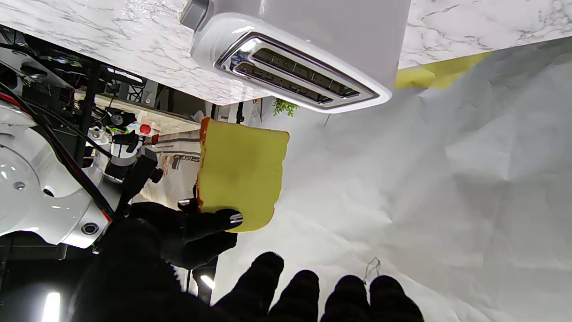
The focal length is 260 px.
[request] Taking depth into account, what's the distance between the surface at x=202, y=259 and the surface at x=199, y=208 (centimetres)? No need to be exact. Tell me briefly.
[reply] Straight line: 6cm.
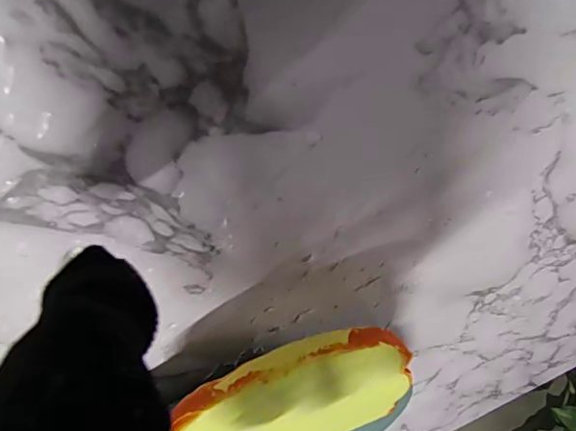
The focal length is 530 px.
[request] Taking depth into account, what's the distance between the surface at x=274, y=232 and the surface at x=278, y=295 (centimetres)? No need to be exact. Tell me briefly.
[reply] Straight line: 4cm.
